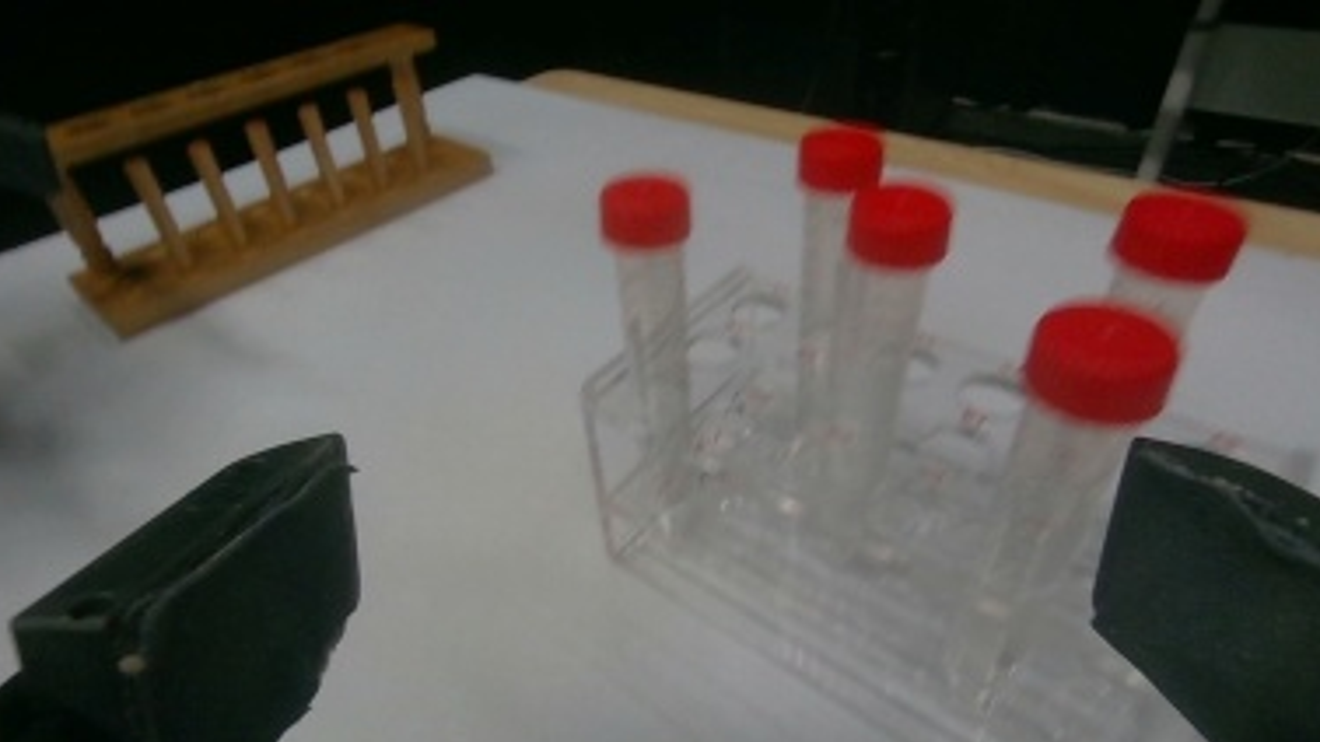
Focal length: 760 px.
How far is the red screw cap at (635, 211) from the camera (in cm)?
16.4
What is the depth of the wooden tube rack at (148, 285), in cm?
41.3
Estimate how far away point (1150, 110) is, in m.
1.846
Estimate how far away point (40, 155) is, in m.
0.282
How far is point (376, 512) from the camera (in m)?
0.276
